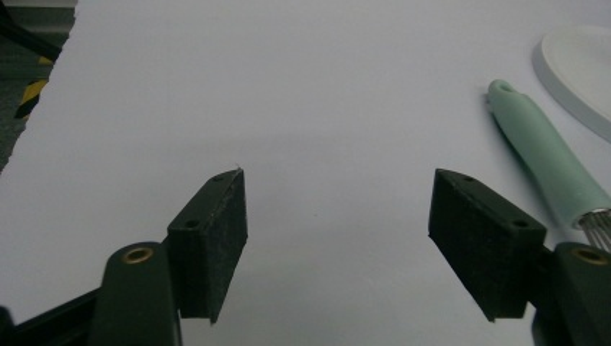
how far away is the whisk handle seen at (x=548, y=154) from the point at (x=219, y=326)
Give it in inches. roughly 7.5 inches
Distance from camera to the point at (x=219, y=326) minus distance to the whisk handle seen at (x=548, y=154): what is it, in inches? That's about -2.1 inches.
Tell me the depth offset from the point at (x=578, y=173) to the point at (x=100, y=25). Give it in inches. by 2.8 inches
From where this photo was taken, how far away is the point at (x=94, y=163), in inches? Somewhere near 6.3 inches.
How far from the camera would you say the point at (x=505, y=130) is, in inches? Depth: 8.0 inches.
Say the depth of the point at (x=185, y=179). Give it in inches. About 6.3 inches.
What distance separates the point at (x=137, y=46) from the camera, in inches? Maybe 8.8 inches.
